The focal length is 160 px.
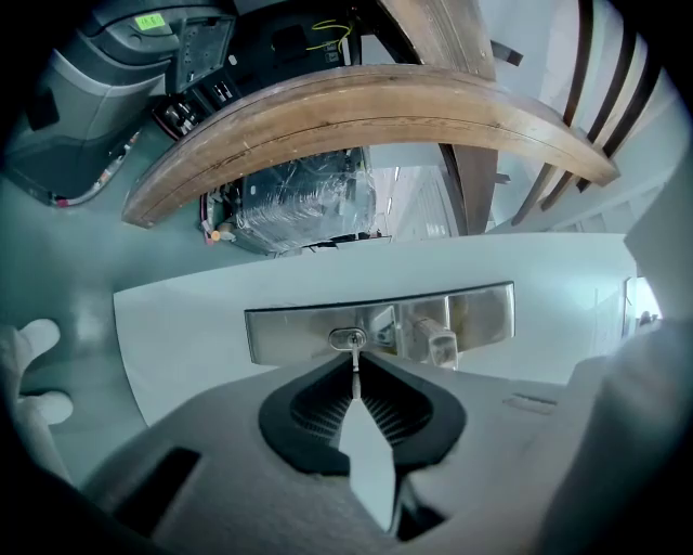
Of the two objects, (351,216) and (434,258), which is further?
(351,216)

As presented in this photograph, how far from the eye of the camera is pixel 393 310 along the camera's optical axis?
0.15 meters

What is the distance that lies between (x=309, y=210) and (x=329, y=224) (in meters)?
0.16

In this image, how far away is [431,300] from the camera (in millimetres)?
147

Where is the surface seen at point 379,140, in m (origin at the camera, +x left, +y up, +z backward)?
(-0.080, 0.328, -0.327)

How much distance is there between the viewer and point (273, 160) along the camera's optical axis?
380 mm

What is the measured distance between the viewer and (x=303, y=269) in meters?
0.17

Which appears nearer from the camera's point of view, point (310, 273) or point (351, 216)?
point (310, 273)

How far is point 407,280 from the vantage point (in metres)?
0.16

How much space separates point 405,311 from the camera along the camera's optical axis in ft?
0.49

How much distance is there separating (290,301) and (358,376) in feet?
0.34

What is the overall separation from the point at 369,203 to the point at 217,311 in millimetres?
881

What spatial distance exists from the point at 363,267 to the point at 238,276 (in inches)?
5.77

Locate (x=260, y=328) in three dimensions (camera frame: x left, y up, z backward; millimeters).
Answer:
(93, -59, -161)

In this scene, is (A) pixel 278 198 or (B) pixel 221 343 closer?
(B) pixel 221 343

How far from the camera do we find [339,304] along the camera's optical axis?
0.16 metres

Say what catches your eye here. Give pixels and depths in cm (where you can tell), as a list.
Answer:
- steel lock plate (476, 317): 14.3 cm
- oval keyhole (348, 339)
- thin silver key (354, 379): 9.8 cm

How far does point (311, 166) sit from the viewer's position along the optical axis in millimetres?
801
